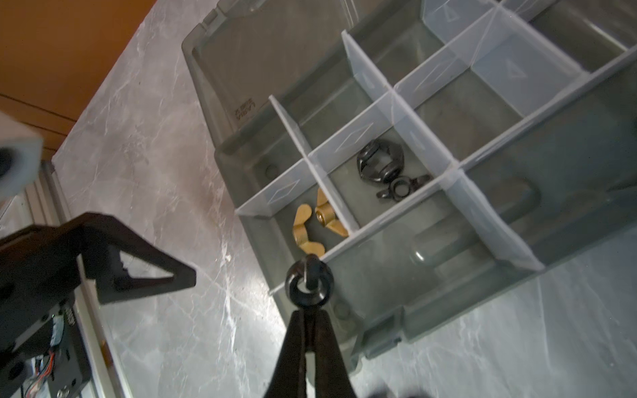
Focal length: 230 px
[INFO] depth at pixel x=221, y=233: 253 mm.
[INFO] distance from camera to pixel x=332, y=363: 67 mm.
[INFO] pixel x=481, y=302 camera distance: 130 mm.
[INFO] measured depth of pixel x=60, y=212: 370 mm.
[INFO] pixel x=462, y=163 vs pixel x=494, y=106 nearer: Pixel x=462, y=163.
